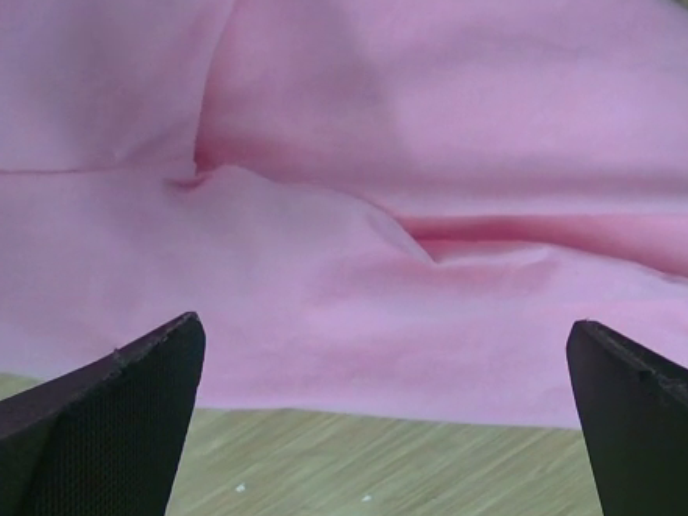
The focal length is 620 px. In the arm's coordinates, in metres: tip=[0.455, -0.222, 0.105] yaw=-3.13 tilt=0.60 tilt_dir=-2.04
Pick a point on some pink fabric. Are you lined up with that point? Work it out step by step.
Pink fabric: pixel (365, 120)
Where the gripper would land if lowered straight down: (326, 232)
Gap right in the picture ~ 0.015 m
Gap up in the picture ~ 0.039 m
Picture right, in the arm's axes = (cos(yaw), sin(yaw)) = (cos(-3.13), sin(-3.13)) = (-1.000, -0.012)
Picture up, in the arm's axes = (-sin(yaw), cos(yaw)) = (0.012, -1.000)
Move = gap right * picture right + gap up * picture up = 0.015 * (-1.000, -0.012) + 0.039 * (0.012, -1.000) = (-0.015, -0.039) m
Target = tip + move = (0.455, -0.222) + (-0.015, -0.039) = (0.440, -0.261) m
Distance to move = sqrt((-0.015)**2 + (-0.039)**2) = 0.042 m
Lined up (within 0.02 m)? 0.042 >= 0.02, so no
